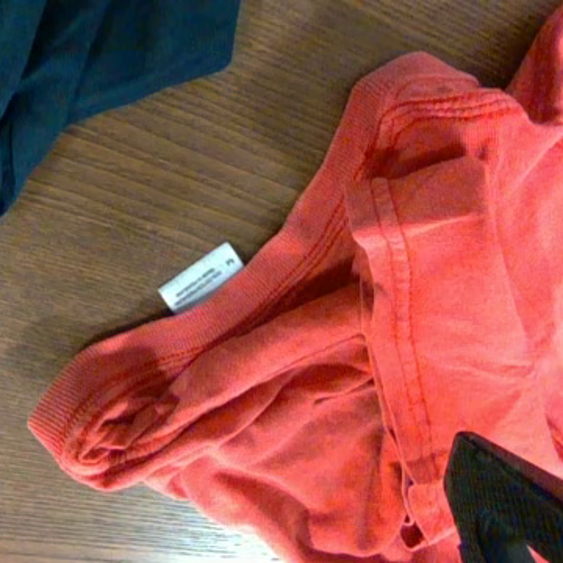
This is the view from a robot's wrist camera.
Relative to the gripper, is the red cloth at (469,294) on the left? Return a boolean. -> False
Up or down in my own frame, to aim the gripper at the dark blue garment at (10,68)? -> Up.
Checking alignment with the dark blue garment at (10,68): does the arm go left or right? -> Left.
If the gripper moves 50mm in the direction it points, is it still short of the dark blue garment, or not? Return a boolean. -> True
